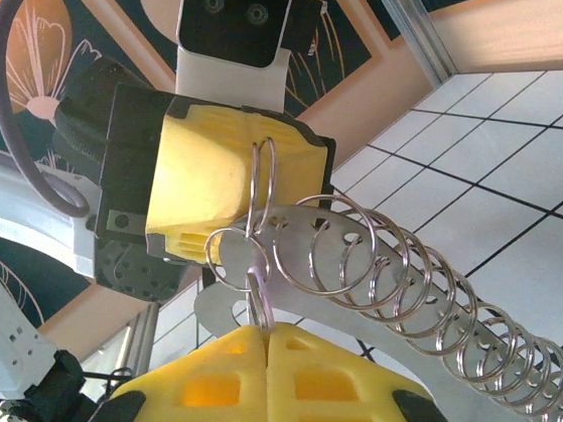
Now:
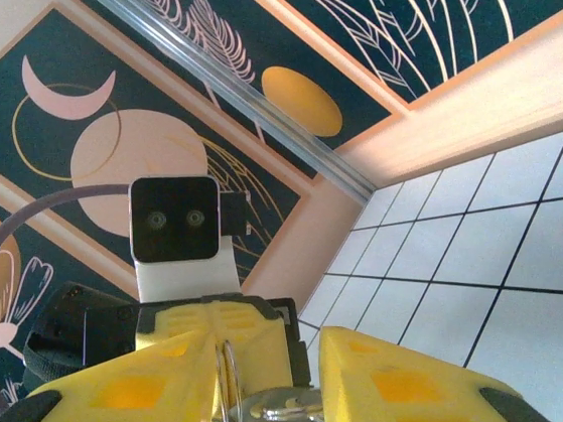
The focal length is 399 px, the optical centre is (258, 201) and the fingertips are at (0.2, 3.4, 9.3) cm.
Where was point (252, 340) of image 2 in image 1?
[290, 157]
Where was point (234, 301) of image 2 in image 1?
[276, 119]
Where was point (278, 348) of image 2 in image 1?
[315, 172]
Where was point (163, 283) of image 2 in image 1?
[203, 81]
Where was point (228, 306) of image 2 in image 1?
[268, 121]
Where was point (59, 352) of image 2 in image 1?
[88, 122]
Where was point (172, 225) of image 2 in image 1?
[229, 15]
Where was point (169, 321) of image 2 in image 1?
[203, 115]
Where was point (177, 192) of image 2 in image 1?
out of view
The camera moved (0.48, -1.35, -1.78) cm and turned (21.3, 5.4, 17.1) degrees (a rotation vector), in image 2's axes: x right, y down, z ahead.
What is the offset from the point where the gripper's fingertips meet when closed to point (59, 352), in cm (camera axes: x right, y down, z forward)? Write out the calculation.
In image 1: (88, 122)
Lens distortion: too large to triangulate
Depth by eye: about 22.9 cm
Right of the camera = (x - centre x) * depth / focal length = (59 - 258) * 22.9 / 399 = -11.4 cm
Down from the camera = (y - centre y) * depth / focal length = (352 - 201) * 22.9 / 399 = 8.7 cm
From the fingertips = (right, down, depth) - fingertips = (-11.4, 8.7, 22.9) - (0.2, 3.4, 9.3) = (-11.6, 5.3, 13.6) cm
Between the fingers? no
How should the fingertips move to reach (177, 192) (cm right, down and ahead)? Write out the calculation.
In image 1: out of view, so can't triangulate
Depth by eye: about 19.3 cm
Right of the camera = (x - centre x) * depth / focal length = (177 - 258) * 19.3 / 399 = -3.9 cm
Down from the camera = (y - centre y) * depth / focal length = (192 - 201) * 19.3 / 399 = -0.4 cm
From the fingertips = (right, down, depth) - fingertips = (-3.9, -0.4, 19.3) - (0.2, 3.4, 9.3) = (-4.1, -3.8, 10.0) cm
Between the fingers? no
